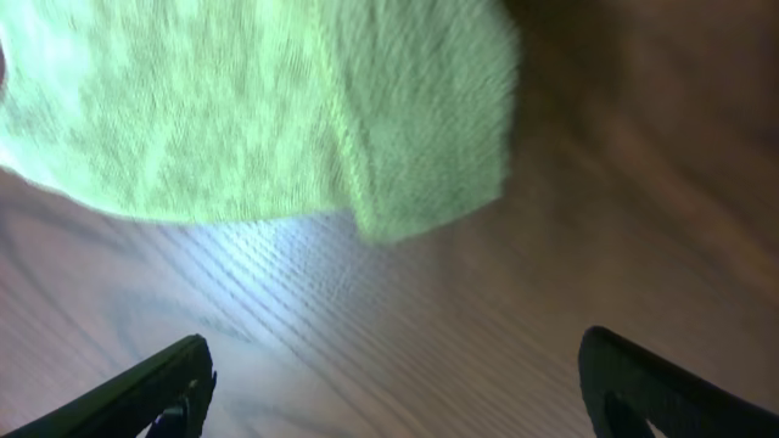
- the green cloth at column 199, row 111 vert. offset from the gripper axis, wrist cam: 4.1cm up
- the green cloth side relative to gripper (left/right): Left
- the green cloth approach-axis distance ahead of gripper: 10.8cm
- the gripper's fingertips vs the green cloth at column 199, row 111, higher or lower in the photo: Lower
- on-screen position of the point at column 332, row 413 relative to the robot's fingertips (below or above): Below
